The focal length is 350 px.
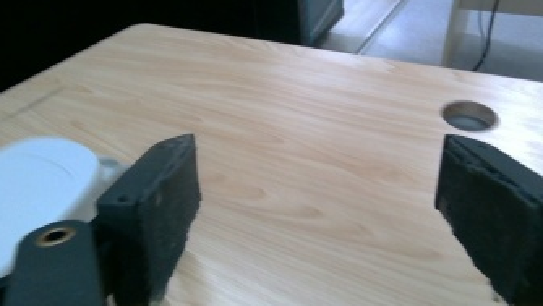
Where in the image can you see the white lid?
(20,187)

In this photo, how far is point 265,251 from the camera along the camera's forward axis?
0.807 feet

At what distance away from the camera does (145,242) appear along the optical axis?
69mm

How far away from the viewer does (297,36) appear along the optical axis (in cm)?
143.9

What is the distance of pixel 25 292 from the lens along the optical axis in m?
0.053

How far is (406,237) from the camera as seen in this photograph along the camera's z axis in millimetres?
239

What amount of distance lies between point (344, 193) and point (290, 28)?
4.118 feet

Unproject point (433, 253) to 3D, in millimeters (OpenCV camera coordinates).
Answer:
(106, 66, 227)

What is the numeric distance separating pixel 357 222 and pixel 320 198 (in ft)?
0.116

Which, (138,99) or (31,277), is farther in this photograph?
(138,99)

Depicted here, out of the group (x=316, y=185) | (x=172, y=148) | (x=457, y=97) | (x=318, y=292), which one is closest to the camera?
(x=172, y=148)

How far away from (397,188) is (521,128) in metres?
0.136

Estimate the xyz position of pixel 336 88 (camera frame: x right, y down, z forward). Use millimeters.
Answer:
(72, -72, 385)

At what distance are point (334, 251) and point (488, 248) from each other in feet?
0.557

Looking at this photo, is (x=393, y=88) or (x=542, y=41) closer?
(x=393, y=88)

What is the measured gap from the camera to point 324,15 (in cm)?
169.0

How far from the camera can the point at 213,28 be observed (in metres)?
1.309

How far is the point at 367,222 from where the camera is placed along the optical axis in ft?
0.826
